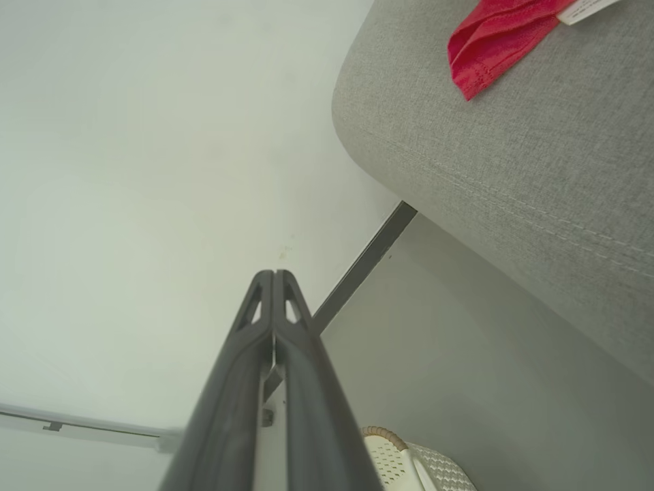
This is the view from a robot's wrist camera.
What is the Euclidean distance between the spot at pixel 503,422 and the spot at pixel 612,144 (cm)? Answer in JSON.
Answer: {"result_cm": 42.1}
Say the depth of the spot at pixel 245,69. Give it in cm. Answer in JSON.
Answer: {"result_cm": 50.0}
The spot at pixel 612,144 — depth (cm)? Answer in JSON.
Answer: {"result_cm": 16.4}
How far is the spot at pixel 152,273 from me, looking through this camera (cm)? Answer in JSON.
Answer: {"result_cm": 61.9}
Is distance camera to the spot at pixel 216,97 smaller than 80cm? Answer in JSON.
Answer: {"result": true}
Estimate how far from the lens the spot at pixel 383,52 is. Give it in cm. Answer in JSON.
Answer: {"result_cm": 34.9}
